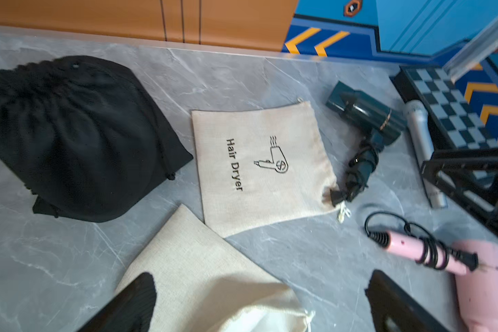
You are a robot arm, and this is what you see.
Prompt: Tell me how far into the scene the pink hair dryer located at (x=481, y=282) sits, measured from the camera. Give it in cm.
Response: 35.3 centimetres

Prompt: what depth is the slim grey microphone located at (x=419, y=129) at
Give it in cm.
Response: 51.0 centimetres

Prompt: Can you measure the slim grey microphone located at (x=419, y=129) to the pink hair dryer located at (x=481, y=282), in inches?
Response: 11.1 inches

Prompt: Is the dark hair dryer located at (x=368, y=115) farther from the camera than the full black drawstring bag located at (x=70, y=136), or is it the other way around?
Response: The dark hair dryer

